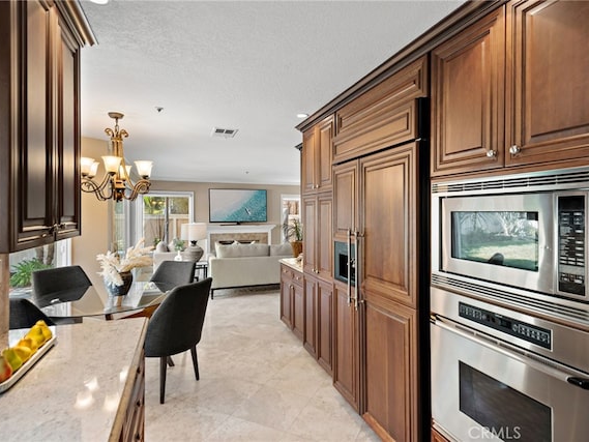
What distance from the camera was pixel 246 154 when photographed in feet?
17.9

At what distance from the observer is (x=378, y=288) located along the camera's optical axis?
2.05 metres

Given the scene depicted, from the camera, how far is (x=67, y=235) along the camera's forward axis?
1.56 m

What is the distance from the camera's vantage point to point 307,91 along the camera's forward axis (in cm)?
257

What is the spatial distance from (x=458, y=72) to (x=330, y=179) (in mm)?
1407

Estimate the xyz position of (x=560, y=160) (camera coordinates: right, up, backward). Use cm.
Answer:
(92, 21, -112)

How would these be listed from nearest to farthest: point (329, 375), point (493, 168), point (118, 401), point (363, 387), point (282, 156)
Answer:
point (118, 401), point (493, 168), point (363, 387), point (329, 375), point (282, 156)

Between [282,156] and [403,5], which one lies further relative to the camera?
[282,156]

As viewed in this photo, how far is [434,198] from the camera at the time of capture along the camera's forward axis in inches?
65.6

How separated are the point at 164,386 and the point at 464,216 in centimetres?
248

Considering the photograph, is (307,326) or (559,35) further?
(307,326)

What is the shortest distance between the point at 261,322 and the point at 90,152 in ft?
10.2

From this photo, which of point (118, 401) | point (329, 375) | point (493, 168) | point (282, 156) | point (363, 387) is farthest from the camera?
point (282, 156)

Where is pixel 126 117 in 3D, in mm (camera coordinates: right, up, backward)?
(-1664, 1028, -3265)

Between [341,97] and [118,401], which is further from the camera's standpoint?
[341,97]

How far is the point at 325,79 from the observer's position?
7.64 feet

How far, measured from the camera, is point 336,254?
2616 millimetres

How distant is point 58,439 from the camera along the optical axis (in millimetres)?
882

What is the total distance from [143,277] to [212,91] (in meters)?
4.89

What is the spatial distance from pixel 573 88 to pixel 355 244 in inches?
54.9

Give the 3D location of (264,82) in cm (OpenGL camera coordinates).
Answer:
(-22, 102, -241)

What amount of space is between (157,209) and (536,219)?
898cm

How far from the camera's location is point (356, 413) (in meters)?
2.39
